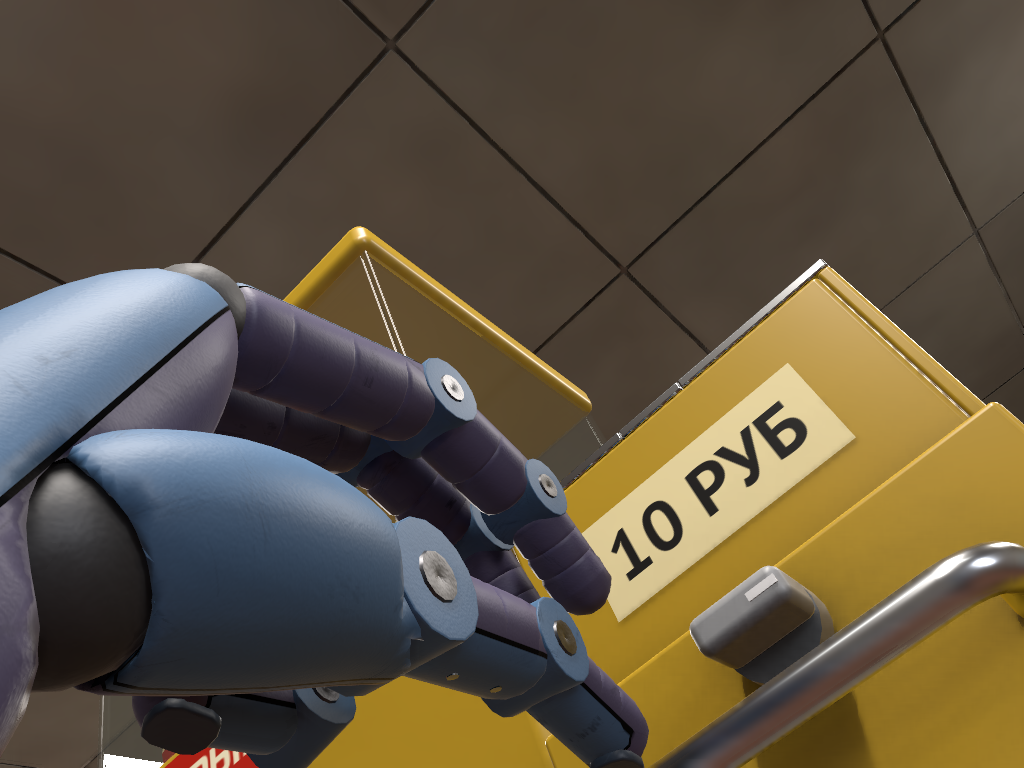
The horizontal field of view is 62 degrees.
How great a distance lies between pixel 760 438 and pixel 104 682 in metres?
0.209

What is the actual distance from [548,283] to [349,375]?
1.383 m

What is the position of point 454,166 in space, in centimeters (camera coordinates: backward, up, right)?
(-131.3, 33.8, -8.9)

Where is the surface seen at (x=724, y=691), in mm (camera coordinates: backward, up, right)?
(-212, -77, 53)

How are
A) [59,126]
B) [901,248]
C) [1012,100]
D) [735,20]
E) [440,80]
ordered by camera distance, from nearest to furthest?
1. [59,126]
2. [440,80]
3. [735,20]
4. [1012,100]
5. [901,248]

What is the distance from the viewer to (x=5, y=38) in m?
1.016

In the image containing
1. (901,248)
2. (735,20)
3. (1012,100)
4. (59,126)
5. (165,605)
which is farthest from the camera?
(901,248)

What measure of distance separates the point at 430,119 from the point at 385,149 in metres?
0.080

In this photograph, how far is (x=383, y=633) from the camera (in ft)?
0.366

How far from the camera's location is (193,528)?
0.085 m

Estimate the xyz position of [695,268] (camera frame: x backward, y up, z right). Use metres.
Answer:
(-1.611, 0.220, 0.350)

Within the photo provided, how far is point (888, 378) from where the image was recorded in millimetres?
241

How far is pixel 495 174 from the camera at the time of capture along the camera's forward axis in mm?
1345

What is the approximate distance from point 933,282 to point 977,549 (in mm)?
1920

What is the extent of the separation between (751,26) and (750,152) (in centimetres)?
22.7

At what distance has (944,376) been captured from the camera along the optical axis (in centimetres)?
23.1

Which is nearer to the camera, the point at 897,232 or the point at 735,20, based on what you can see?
the point at 735,20

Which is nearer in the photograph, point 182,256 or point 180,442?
point 180,442

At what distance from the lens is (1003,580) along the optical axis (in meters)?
0.156

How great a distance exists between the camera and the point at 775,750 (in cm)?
19.8

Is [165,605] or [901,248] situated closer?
[165,605]

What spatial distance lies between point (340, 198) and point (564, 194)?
37.2 centimetres

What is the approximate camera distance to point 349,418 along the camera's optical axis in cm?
15.7
